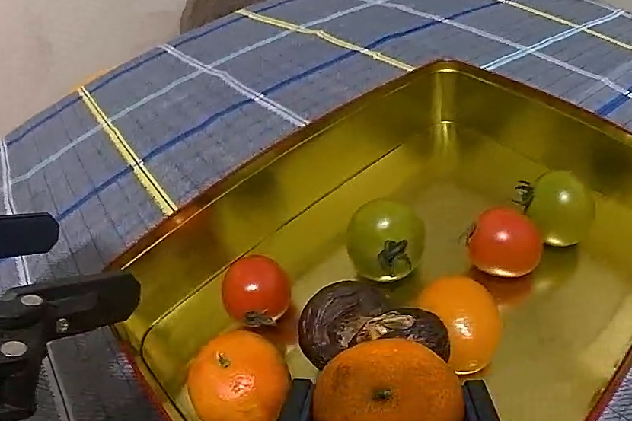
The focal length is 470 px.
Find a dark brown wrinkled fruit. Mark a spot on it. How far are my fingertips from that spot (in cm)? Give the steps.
Where the fingertips would meet: at (388, 402), depth: about 12.9 cm
Dark brown wrinkled fruit: at (332, 318), depth: about 17.4 cm
Ahead = object depth - fingertip depth = 17.4 - 12.9 = 4.5 cm
Right of the fingertips: about -2.1 cm
Down from the fingertips: about -1.9 cm
Total distance = sqrt(ahead^2 + right^2 + down^2) = sqrt(4.5^2 + (-2.1)^2 + (-1.9)^2) = 5.3 cm
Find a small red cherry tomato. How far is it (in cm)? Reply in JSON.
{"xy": [256, 290], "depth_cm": 18.9}
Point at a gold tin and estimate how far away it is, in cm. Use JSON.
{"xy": [446, 139], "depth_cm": 28.7}
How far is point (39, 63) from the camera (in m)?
1.136
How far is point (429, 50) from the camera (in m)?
0.382
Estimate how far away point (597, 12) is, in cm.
46.0
